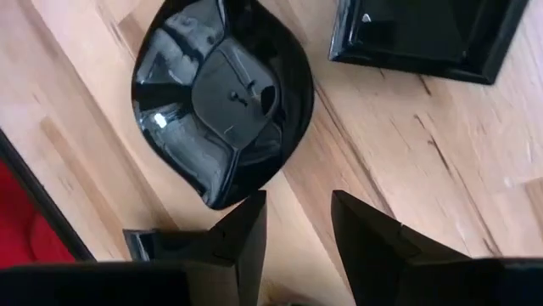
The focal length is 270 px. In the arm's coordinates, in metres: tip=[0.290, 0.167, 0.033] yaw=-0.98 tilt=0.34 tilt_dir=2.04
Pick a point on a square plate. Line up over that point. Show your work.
Square plate: at (424, 34)
Going straight down, the gripper lands at: (321, 166)
Offset right in the picture ≈ 0.040 m
Offset up in the picture ≈ 0.063 m
Picture right, in the arm's axes = (cos(yaw), sin(yaw)) = (cos(-0.98), sin(-0.98)) = (0.557, -0.830)
Picture up, in the arm's axes = (-sin(yaw), cos(yaw)) = (0.830, 0.557)
Move = offset right × picture right + offset up × picture up = 0.040 × (0.557, -0.830) + 0.063 × (0.830, 0.557) = (0.075, 0.002) m
Target = tip + move = (0.290, 0.167) + (0.075, 0.002) = (0.365, 0.169) m
Distance to move = √(0.075² + 0.002²) = 0.075 m
Lined up before the move (within 0.02 m)? 0.075 ≥ 0.02, so no
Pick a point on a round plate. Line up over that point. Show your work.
Round plate: at (222, 101)
Going straight down, the gripper lands at: (321, 166)
Offset right in the picture ≈ -0.037 m
Offset up in the picture ≈ 0.036 m
Picture right, in the arm's axes = (cos(yaw), sin(yaw)) = (cos(-0.98), sin(-0.98)) = (0.557, -0.830)
Picture up, in the arm's axes = (-sin(yaw), cos(yaw)) = (0.830, 0.557)
Move = offset right × picture right + offset up × picture up = -0.037 × (0.557, -0.830) + 0.036 × (0.830, 0.557) = (0.009, 0.051) m
Target = tip + move = (0.290, 0.167) + (0.009, 0.051) = (0.299, 0.218) m
Distance to move = √(0.009² + 0.051²) = 0.052 m
Lined up before the move (within 0.02 m)? 0.052 ≥ 0.02, so no
